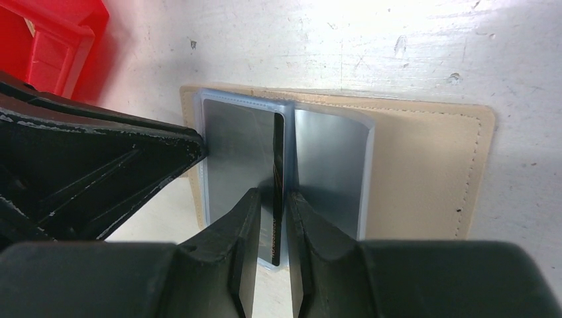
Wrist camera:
**I need to line up with the tan card holder at 432,135. How far sideways? In centimetres, please.**
6.0 centimetres right

**I want to know how far the tan card holder at 432,135 is from the camera. In centimetres, please.**
10.5 centimetres

